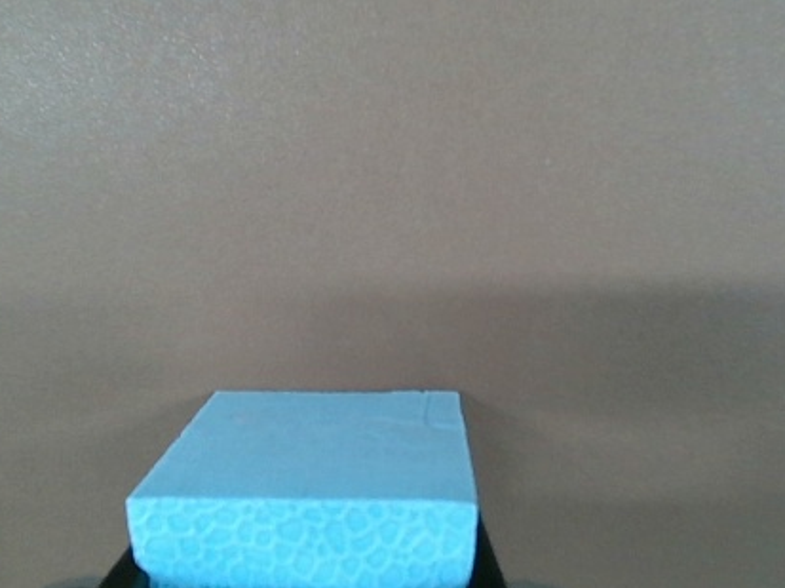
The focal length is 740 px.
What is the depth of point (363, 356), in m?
0.178
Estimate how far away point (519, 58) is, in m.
0.170
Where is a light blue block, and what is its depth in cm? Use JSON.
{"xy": [305, 520], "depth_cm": 12.3}
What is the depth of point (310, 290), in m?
0.177
